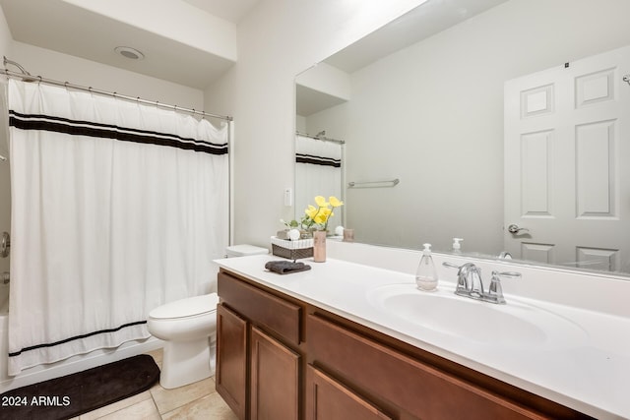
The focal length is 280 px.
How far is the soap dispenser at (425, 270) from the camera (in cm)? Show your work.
Opposite edges: (426, 242), (426, 291)
True span ≈ 17.7 cm
Span in the image = 291 - 242 = 49 px
Distance = focal length · true span / span in the image = 280 · 17.7 / 49 = 101.1 cm
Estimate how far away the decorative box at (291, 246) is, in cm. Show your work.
Opposite edges: (271, 247), (313, 249)
True span ≈ 23.8 cm
Span in the image = √((313 - 271)² + (249 - 247)²) = 42 px
Distance = focal length · true span / span in the image = 280 · 23.8 / 42 = 158.7 cm
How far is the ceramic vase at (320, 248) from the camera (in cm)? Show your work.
Opposite edges: (319, 230), (319, 262)
True span ≈ 17.6 cm
Span in the image = 262 - 230 = 32 px
Distance = focal length · true span / span in the image = 280 · 17.6 / 32 = 154.0 cm
